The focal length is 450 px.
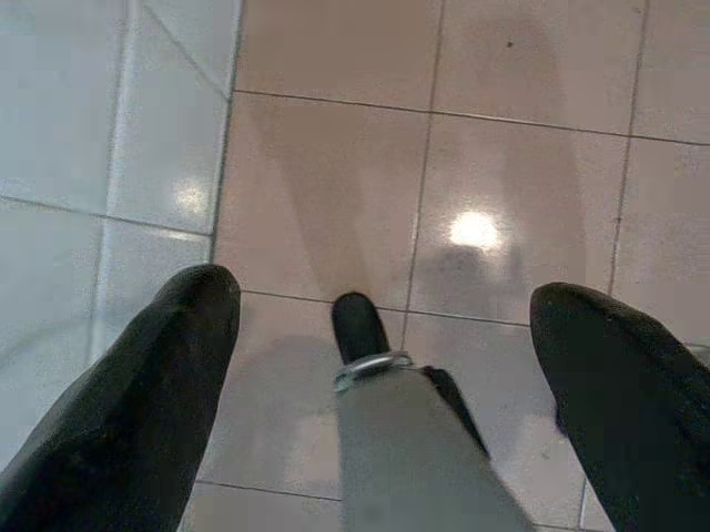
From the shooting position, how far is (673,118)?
62.6 cm

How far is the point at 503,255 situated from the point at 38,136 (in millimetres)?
541

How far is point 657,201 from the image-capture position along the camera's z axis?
0.630m

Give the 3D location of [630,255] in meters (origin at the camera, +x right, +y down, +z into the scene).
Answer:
(0.384, -0.014, 0.632)

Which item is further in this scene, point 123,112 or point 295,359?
point 295,359

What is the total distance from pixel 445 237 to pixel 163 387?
1.959ft

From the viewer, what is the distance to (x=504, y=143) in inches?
24.89

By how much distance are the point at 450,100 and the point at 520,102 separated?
0.320 feet

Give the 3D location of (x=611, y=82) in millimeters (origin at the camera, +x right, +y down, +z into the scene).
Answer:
(355, -255, 627)

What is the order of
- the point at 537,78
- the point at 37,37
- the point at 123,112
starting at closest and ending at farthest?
1. the point at 37,37
2. the point at 123,112
3. the point at 537,78

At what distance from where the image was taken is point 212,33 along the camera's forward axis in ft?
1.716

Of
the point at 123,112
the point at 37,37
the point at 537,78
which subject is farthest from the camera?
the point at 537,78

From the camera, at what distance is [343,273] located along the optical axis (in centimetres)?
64.2

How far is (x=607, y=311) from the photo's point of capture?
7.4 cm

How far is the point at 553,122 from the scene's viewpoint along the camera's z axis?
0.630 meters

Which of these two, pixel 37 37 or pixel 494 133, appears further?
pixel 494 133

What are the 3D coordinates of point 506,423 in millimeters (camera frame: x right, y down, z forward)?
(211, 224, 639)

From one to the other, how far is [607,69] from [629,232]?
229 mm

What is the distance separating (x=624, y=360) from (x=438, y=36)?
651mm

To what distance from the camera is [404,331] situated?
643 millimetres

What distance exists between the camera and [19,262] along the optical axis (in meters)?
0.290

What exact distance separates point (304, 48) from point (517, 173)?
0.345 meters

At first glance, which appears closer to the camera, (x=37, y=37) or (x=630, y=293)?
(x=37, y=37)
